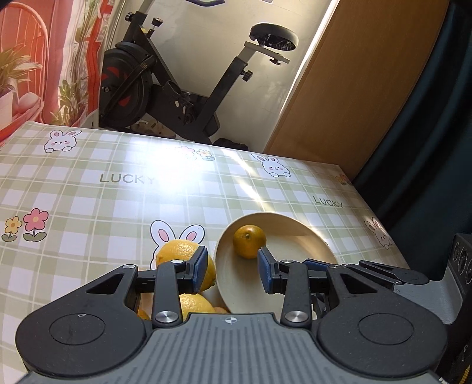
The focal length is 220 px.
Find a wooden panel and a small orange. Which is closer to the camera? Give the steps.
Wooden panel: pixel (354, 79), depth ≈ 46.9 cm
Small orange: pixel (249, 241), depth ≈ 26.0 cm
Compare the depths: 26.0 < 46.9
Closer to the camera: small orange
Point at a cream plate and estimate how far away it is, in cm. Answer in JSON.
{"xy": [297, 239], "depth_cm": 33.3}
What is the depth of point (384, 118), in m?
0.505
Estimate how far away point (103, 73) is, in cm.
88.2
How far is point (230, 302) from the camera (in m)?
0.221
